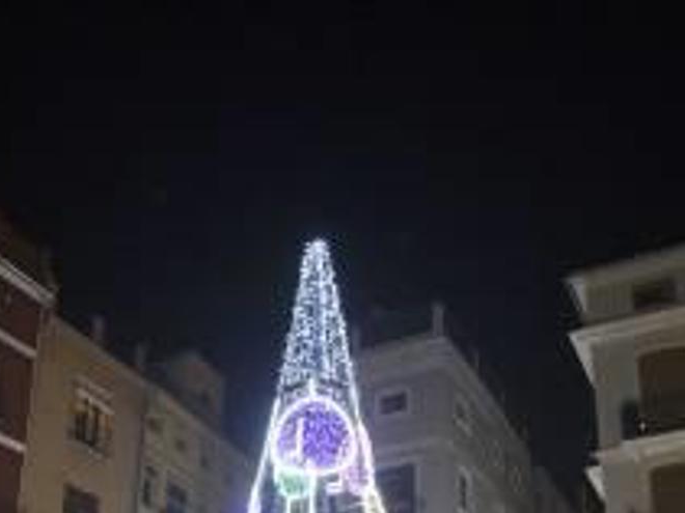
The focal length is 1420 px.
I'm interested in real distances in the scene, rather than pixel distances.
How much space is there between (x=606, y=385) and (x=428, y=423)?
1187cm

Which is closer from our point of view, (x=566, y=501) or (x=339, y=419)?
(x=339, y=419)

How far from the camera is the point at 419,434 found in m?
59.2

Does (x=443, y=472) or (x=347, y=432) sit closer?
(x=347, y=432)

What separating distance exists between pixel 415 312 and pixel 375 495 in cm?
1806

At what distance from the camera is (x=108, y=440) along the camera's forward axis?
175 feet

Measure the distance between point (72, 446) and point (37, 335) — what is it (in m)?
4.22

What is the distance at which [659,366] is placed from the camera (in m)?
48.5

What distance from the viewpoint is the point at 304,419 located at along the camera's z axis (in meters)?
45.4

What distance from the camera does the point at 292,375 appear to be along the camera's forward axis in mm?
45695

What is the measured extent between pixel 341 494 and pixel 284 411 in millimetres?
5082

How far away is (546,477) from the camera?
7524 centimetres

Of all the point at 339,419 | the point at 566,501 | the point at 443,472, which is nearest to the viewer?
the point at 339,419

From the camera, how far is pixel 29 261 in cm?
5174

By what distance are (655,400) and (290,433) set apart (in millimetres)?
12285

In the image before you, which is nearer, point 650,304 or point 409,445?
point 650,304

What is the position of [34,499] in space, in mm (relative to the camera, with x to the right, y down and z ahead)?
(-10603, 8369, 48786)

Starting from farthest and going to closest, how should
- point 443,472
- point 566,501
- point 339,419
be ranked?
1. point 566,501
2. point 443,472
3. point 339,419

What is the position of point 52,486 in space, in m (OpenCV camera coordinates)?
(-10.15, 8.07, 49.58)

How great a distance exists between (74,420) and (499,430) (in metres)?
23.5

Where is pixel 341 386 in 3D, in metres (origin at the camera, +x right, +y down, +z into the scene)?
(-0.02, 4.21, 46.17)

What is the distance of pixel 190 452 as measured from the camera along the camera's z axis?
58162 millimetres

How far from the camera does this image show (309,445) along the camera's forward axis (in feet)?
148
